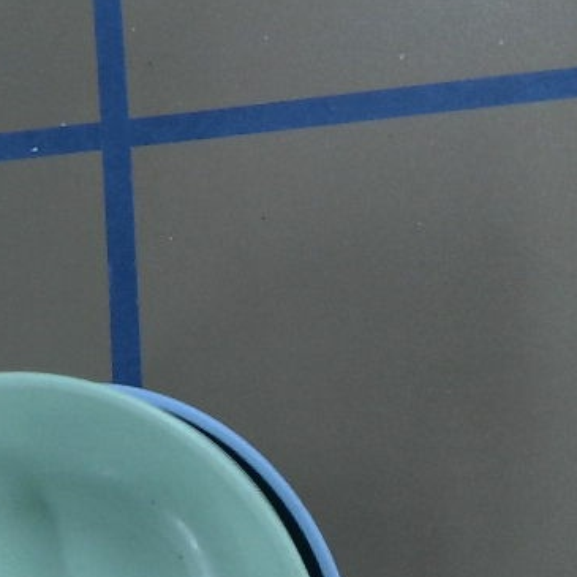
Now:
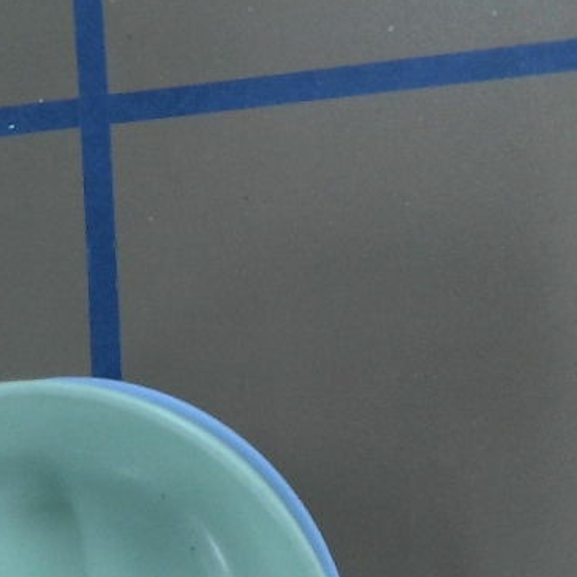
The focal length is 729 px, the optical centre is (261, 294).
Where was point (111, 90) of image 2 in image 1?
[132, 115]
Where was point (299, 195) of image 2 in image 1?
[314, 215]
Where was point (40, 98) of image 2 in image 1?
[62, 122]
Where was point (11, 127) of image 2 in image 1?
[35, 150]
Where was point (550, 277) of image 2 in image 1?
[558, 295]
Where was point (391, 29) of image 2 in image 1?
[402, 57]
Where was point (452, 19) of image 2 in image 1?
[461, 48]
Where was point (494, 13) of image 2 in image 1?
[500, 42]
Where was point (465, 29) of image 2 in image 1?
[473, 57]
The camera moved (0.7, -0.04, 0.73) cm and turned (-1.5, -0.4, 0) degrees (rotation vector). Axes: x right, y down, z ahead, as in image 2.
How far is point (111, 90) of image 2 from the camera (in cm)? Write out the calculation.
Same point in image 1: (132, 115)
Lens distortion: small
With the camera's turn undone = (132, 115) rotated by (1.5, 0.4, 0) degrees = (136, 95)
Shift in x = 136 − 111 = 25 px
Pixels from centre = 136 − 261 = -125 px
Depth = (focal length × move right − pixels from centre × move ahead) / shift = (729 × 0.7 − (-125) × 0.73) / 25 = (510.3 − (-91.25)) / 25 = 601.55 / 25 = 24.1 cm
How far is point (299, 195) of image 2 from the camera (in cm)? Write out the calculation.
Same point in image 1: (314, 215)
Lens distortion: small
With the camera's turn undone = (314, 215) rotated by (1.5, 0.4, 0) degrees = (319, 196)
Shift in x = 319 − 299 = 20 px
Pixels from centre = 319 − 261 = 58 px
Depth = (focal length × move right − pixels from centre × move ahead) / shift = (729 × 0.7 − 58 × 0.73) / 20 = (510.3 − 42.34) / 20 = 467.96 / 20 = 23.4 cm
